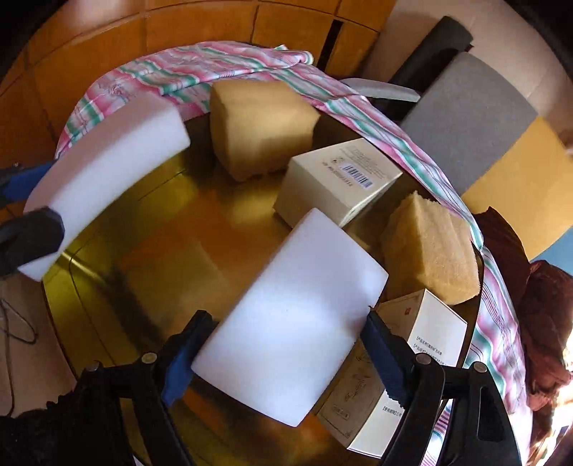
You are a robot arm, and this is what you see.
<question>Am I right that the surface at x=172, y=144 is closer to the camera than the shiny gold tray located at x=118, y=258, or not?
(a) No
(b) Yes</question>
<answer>b</answer>
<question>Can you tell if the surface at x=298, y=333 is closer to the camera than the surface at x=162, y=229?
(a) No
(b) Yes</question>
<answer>b</answer>
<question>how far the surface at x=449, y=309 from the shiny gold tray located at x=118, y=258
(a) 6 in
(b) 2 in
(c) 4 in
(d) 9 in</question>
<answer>d</answer>
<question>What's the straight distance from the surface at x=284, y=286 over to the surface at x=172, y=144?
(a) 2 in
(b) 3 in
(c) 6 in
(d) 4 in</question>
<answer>b</answer>
